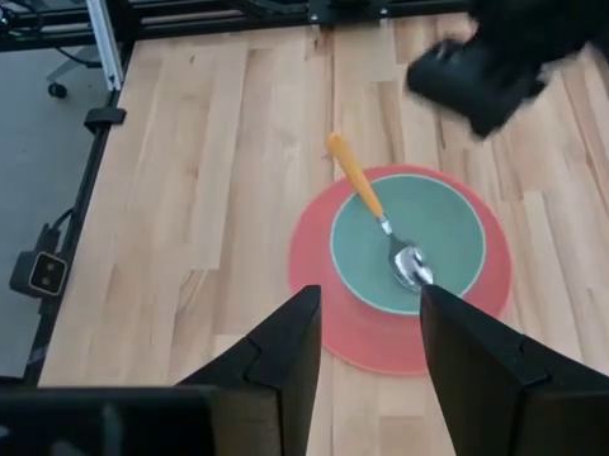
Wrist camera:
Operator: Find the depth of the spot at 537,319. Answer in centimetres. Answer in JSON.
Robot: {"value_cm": 41.6}
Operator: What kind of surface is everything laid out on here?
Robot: Everything is on a light wooden tabletop with a visible plank pattern.
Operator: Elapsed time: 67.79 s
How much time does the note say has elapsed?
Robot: 67.79 seconds
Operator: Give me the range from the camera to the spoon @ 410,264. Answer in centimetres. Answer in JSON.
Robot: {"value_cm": 43.3}
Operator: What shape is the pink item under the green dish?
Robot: Round, like a disc
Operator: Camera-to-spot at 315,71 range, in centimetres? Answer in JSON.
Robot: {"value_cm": 61.5}
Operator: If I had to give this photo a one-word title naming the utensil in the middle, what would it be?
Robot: Spoon
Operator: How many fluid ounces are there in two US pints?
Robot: Two US pints make 32 US fluid ounces.
